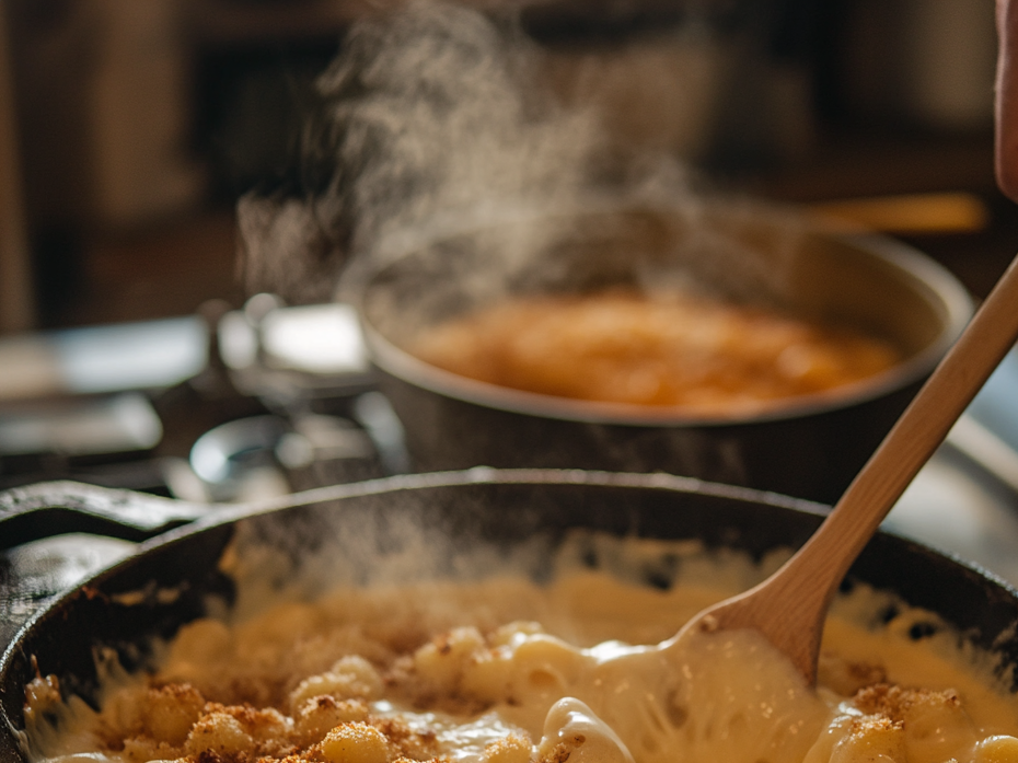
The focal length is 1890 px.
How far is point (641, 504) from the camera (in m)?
0.54
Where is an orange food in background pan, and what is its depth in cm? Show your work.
Location: (651, 351)
Opposite edges: (413, 340), (897, 361)
Apparent span = √((897 − 413)² + (361 − 340)²) = 484 px
Actual span ≈ 18.5 cm
Depth = focal length × actual span / apparent span = 1890 × 18.5 / 484 = 72.2 cm
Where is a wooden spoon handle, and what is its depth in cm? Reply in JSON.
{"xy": [911, 444], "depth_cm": 49.5}
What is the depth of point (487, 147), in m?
0.87
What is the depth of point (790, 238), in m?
0.78
